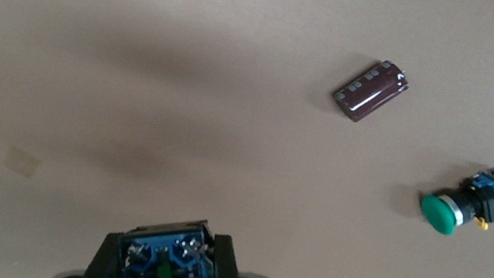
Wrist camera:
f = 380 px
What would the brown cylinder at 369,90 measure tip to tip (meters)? roughly 0.055 m
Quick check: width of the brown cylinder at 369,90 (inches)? roughly 1.2 in
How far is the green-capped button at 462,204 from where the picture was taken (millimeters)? roughly 338 mm
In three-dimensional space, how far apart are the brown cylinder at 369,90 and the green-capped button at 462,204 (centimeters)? roughly 14.6 cm
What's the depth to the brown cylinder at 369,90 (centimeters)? roughly 30.7 cm
